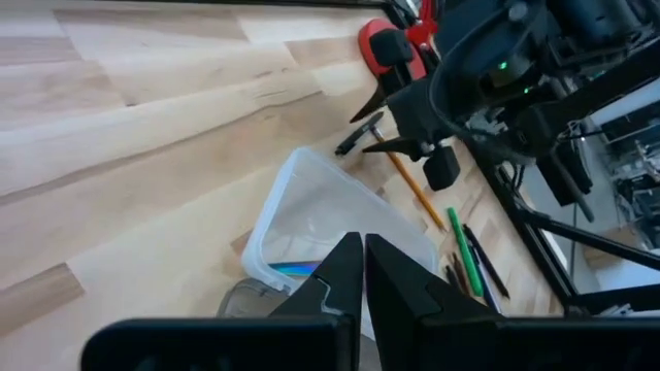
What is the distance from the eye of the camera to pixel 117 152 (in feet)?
0.805

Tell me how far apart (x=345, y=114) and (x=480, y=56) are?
0.217 m

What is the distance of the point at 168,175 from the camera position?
0.264 m

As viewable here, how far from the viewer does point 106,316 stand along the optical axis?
0.203 m

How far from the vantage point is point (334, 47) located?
0.515m

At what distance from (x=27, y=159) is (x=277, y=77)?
25.7cm

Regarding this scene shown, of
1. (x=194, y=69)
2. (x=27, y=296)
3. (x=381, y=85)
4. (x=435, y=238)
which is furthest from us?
(x=435, y=238)

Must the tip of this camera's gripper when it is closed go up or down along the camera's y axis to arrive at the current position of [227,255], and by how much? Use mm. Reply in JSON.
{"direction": "down", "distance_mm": 34}

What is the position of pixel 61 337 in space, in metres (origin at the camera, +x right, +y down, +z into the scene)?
(-0.154, 0.084, 0.187)

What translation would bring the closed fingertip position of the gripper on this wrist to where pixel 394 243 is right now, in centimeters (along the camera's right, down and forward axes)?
(6.6, 4.8, 30.6)

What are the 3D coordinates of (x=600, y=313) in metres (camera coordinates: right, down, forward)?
(0.543, 0.252, 0.670)

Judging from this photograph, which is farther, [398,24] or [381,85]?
[398,24]

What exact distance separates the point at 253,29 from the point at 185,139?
197 mm

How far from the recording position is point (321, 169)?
1.253 feet

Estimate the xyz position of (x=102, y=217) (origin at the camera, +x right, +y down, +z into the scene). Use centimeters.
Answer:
(-15.5, 1.9, 22.3)

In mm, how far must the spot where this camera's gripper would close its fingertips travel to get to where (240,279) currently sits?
187

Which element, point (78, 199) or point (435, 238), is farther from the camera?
point (435, 238)

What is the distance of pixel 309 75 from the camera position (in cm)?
44.5

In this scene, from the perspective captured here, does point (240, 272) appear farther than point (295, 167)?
No

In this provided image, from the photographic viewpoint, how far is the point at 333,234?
0.352 m

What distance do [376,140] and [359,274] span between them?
425 millimetres

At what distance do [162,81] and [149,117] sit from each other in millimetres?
42

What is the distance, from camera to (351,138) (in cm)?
43.5

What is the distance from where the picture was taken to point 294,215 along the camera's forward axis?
0.329 m

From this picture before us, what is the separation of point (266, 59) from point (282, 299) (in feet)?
0.928

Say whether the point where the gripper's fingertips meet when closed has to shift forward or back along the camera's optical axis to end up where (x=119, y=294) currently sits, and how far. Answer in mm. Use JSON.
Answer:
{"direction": "forward", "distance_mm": 102}

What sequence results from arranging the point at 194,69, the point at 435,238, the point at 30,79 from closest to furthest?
the point at 30,79 < the point at 194,69 < the point at 435,238
